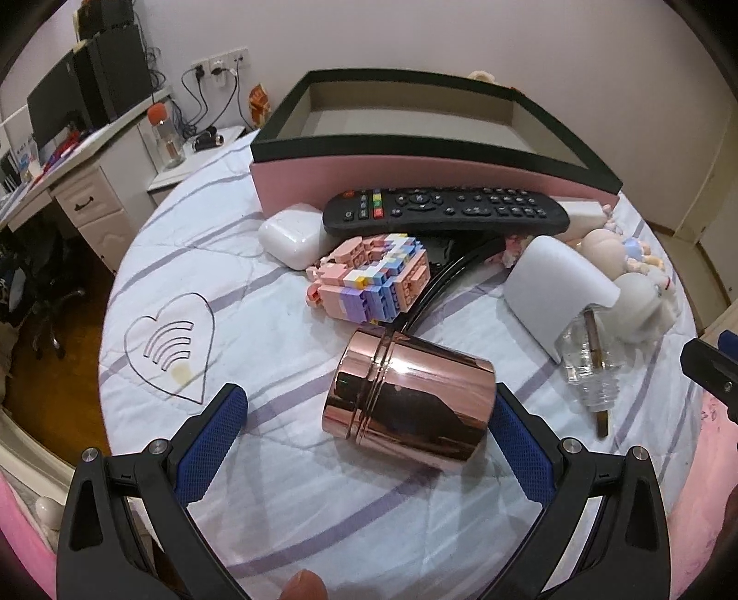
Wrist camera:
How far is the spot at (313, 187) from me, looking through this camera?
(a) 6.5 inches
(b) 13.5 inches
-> a
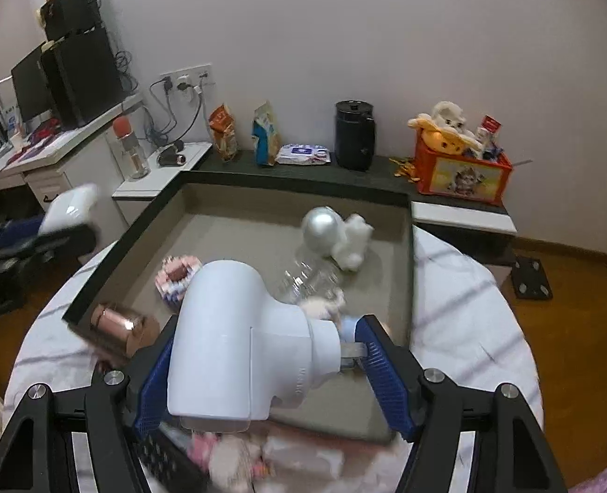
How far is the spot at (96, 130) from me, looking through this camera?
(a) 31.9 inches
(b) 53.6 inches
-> a
